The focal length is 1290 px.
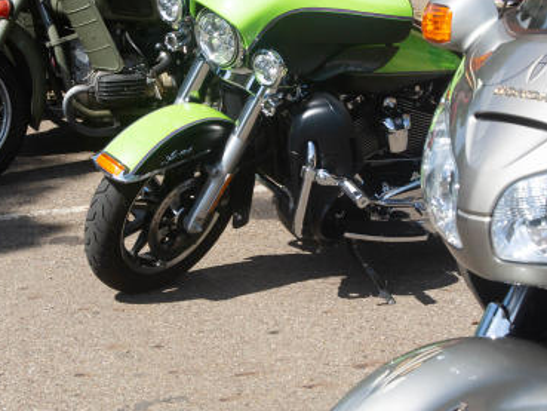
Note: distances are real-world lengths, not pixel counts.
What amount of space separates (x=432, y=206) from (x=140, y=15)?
397 centimetres

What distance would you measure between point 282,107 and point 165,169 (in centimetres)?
46

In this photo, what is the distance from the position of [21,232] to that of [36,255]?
37 centimetres

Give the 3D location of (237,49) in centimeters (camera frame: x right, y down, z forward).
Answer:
(-12, -52, 428)

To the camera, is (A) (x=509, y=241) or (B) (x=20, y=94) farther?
(B) (x=20, y=94)

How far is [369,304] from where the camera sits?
466 cm

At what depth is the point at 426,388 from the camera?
223cm

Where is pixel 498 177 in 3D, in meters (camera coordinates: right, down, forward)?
(0.40, -0.05, 2.29)

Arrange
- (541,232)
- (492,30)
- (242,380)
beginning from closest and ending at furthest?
(541,232), (492,30), (242,380)

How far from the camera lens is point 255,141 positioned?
4491mm

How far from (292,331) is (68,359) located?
2.50 feet

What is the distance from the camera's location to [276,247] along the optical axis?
5362mm

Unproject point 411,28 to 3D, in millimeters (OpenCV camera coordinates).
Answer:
(483, -619, 4510)

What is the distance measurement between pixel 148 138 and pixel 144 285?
643 millimetres

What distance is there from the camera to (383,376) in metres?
2.31

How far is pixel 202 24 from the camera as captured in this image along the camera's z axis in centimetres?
439

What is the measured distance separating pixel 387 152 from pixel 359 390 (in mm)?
2400

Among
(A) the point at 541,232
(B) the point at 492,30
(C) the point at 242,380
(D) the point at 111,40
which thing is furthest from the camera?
(D) the point at 111,40

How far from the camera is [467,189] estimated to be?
2347mm

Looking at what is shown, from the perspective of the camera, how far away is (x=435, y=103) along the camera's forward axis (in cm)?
472

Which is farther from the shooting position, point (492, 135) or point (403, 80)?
point (403, 80)

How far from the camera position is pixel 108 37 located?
6.12 m

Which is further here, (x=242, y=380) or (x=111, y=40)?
(x=111, y=40)
